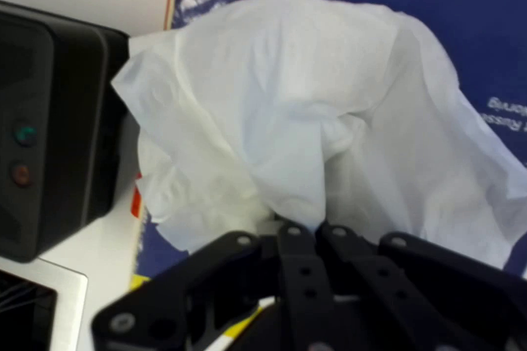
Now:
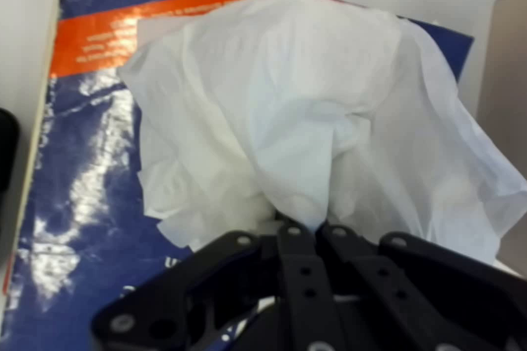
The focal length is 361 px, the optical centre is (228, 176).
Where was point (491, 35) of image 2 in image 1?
out of view
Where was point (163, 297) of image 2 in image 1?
on the gripper
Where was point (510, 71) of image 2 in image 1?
out of view
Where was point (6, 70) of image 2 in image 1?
out of view
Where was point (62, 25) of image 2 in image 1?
out of view
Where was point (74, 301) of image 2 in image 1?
hidden
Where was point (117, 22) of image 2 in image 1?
out of view
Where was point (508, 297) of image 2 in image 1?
on the gripper
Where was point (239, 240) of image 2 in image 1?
on the gripper
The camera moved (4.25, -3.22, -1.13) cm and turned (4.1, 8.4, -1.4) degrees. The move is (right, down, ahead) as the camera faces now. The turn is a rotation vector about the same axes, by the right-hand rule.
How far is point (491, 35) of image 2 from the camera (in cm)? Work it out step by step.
In image 1: out of view, so can't triangulate
Depth by eye ≈ 18.8 cm
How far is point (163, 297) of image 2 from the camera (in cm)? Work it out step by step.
In image 1: it moves with the camera, so can't triangulate
Depth by eye ≈ 9.4 cm
